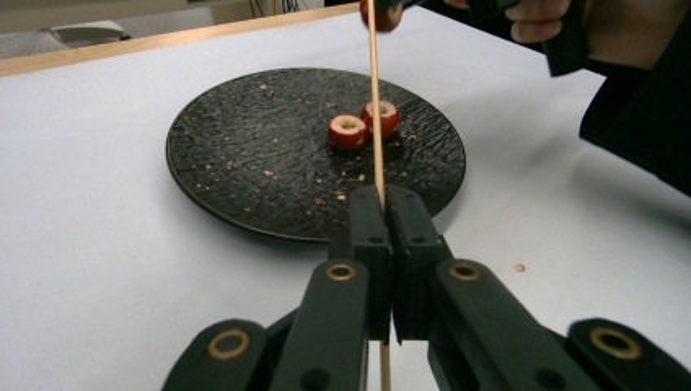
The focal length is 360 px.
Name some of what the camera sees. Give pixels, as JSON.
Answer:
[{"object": "skewer", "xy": [375, 106]}]

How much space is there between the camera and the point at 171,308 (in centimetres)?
17.3

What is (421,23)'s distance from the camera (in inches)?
20.82

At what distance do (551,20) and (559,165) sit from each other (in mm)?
122

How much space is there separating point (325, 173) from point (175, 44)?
289mm

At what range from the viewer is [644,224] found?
25.1 centimetres

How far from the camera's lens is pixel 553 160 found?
0.983ft

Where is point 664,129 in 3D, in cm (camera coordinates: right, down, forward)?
(19.5, -4.1, 21.5)

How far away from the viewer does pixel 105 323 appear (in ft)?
0.541

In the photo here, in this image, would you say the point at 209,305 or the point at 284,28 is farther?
the point at 284,28

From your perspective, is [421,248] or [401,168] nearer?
[421,248]

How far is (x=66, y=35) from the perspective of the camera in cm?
147.7

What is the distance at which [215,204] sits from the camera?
196mm

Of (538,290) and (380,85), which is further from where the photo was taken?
(380,85)

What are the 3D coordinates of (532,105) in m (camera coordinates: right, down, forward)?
(0.196, -0.096, 0.371)

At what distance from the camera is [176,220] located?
0.700ft

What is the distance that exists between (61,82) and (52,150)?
0.109 meters

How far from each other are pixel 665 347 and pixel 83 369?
280 millimetres
